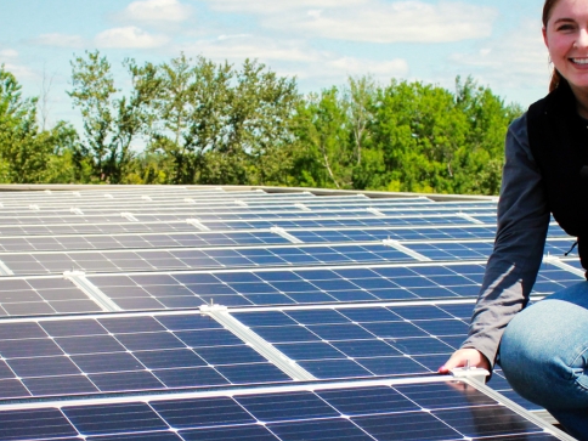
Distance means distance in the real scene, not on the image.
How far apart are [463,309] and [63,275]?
361 centimetres

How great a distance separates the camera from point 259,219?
16630mm

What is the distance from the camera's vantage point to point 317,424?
4510 mm

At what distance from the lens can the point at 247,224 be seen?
51.8 feet

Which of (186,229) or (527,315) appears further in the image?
(186,229)

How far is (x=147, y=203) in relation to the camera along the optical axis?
70.8 feet

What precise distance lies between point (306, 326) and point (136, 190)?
2525 centimetres

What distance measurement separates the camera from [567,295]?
5.32 metres

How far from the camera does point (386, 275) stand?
1017 centimetres

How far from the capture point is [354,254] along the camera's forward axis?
39.6 feet

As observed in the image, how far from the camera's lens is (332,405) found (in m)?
4.75

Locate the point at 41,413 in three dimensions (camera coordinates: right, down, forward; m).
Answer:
(-1.05, 0.80, 4.53)

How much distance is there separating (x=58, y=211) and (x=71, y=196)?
343 inches

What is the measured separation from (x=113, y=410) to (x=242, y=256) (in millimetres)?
7055

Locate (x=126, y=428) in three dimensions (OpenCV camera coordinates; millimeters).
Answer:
(-669, 831, 4358)

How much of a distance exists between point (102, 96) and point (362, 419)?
74.4 m

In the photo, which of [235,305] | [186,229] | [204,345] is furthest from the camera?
[186,229]

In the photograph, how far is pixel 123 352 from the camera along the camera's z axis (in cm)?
643

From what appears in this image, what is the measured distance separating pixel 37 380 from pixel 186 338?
1.13 metres

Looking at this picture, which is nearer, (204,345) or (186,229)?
(204,345)

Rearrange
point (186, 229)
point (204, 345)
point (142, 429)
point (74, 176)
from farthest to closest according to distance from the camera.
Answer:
1. point (74, 176)
2. point (186, 229)
3. point (204, 345)
4. point (142, 429)

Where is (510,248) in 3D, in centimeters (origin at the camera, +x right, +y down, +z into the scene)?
(110, 14, 541)
